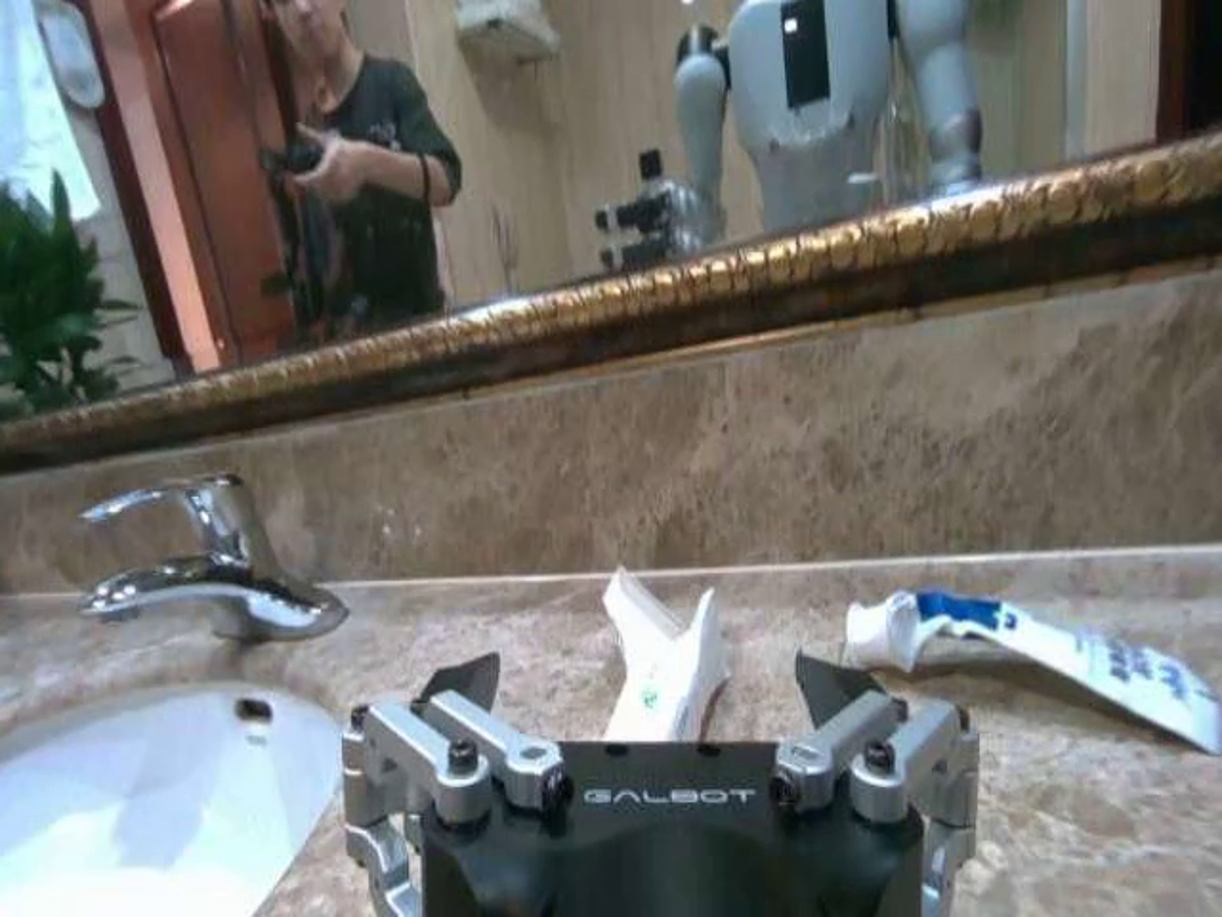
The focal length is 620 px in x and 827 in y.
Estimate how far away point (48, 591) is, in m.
0.80
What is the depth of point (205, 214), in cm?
222.2
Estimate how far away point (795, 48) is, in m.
1.08
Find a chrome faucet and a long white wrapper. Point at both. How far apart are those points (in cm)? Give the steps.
Chrome faucet: at (209, 575), depth ≈ 50.9 cm
Long white wrapper: at (663, 661), depth ≈ 33.9 cm
Difference in the image plane ≈ 36.1 cm
Depth difference = 50.9 - 33.9 = 17.0 cm
Distance = √(difference in the image plane² + depth difference²) = √(36.1² + 17.0²) = 39.9 cm
